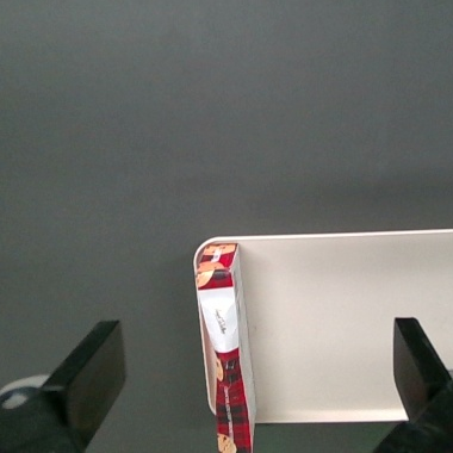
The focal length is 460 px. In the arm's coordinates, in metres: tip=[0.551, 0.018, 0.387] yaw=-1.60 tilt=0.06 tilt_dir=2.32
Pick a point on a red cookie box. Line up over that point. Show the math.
Red cookie box: pixel (225, 346)
Where the gripper would land: (291, 148)
Gap right in the image ≈ -0.072 m
Gap up in the image ≈ -0.209 m
Image right, in the arm's axes = (cos(yaw), sin(yaw)) = (cos(-1.60), sin(-1.60)) = (-0.029, -1.000)
Image up, in the arm's axes = (-sin(yaw), cos(yaw)) = (1.000, -0.029)
Move = gap right × image right + gap up × image up = -0.072 × (-0.029, -1.000) + (-0.209) × (1.000, -0.029) = (-0.207, 0.078) m
New position = tip + move = (0.551, 0.018) + (-0.207, 0.078) = (0.344, 0.096) m
Distance to move = √((-0.207)² + 0.078²) = 0.221 m
Lined up to begin with (within 0.02 m)? 0.221 ≥ 0.02, so no
